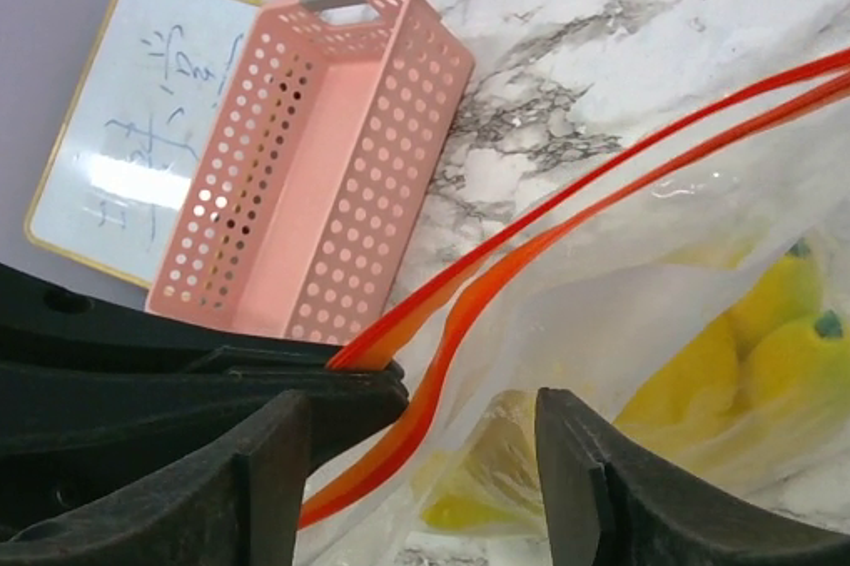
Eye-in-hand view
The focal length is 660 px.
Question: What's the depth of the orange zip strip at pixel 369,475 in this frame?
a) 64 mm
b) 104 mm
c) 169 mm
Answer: c)

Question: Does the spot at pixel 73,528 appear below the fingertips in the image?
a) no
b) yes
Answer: b)

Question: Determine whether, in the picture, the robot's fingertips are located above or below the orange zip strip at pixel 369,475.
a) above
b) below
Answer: a)

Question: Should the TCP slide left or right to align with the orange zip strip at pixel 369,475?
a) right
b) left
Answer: b)

